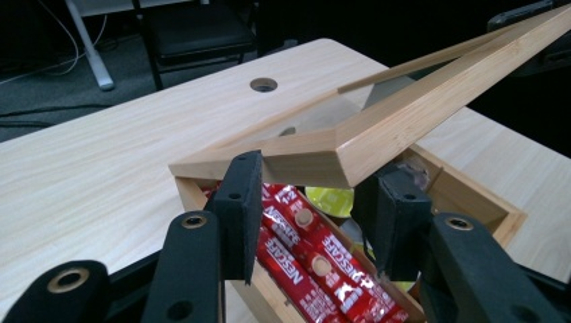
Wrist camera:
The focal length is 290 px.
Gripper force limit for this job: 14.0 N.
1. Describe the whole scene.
Two black gripper fingers are in front of a wooden box with its lid raised, on a pale wood-look table. Red packets with white lettering and a yellow-green item can be seen inside the box. A black chair and a dark carpeted floor are in the background.
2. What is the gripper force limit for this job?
The gripper force limit is 14.0 N.
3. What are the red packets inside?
A wooden box
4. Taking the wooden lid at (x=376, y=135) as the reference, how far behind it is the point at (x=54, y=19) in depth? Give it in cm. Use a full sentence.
Behind the wooden lid at (x=376, y=135), at a greater camera distance, sits the point at (x=54, y=19), by 151.7 centimetres.
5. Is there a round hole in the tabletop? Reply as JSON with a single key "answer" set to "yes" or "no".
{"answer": "yes"}
